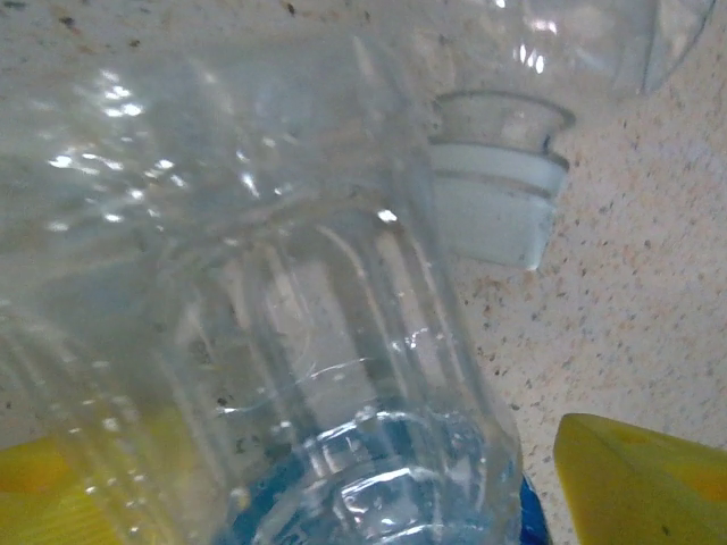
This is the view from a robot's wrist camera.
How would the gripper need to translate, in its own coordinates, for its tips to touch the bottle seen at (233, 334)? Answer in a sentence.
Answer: Go 3.0 cm left, 1.6 cm up and 1.3 cm forward.
